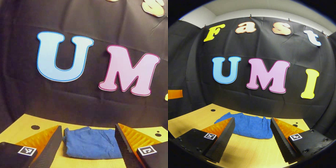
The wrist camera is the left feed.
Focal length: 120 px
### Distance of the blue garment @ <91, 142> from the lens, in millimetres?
584mm

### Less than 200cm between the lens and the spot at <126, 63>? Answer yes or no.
yes

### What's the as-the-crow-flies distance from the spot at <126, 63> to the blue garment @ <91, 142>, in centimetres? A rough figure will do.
56cm

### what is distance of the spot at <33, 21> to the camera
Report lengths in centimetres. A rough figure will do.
62cm

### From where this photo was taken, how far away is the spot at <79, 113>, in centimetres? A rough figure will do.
77cm

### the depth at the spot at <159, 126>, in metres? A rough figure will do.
0.80m

